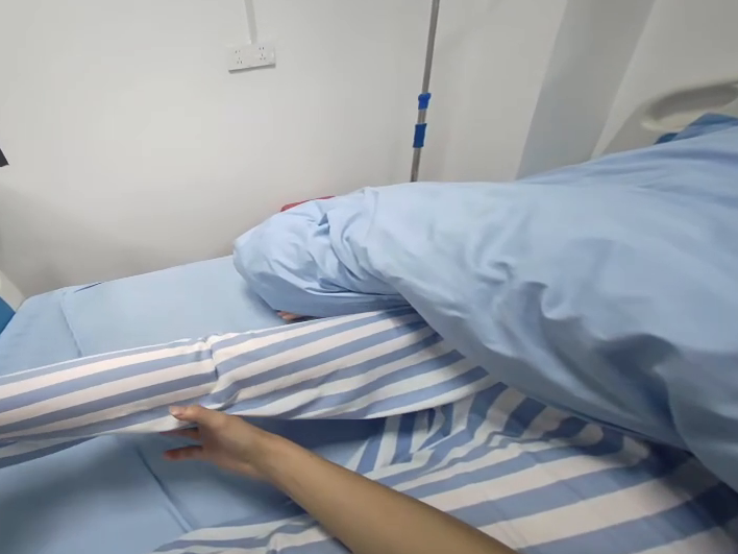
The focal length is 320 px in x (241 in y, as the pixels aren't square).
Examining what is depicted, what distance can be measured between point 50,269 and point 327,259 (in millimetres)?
1064

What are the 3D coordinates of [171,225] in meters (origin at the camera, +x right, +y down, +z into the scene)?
(-0.635, -0.229, 0.976)

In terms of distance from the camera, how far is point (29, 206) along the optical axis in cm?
72.6

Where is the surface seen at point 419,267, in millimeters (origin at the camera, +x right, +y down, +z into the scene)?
(47, -15, 417)

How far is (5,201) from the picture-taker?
0.680 metres

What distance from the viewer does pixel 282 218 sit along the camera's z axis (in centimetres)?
59.8

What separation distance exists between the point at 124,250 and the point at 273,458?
3.268ft

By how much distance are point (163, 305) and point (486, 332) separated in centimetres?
58.6

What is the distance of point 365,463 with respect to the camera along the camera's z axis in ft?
1.419

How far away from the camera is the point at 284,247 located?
0.553 metres

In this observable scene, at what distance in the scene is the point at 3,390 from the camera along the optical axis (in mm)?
209

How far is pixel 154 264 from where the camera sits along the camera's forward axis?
983 millimetres

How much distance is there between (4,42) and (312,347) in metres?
1.528

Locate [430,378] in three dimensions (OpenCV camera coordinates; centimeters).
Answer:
(5.7, 14.9, 46.5)

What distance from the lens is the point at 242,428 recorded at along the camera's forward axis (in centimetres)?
31.7

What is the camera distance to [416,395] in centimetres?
45.2
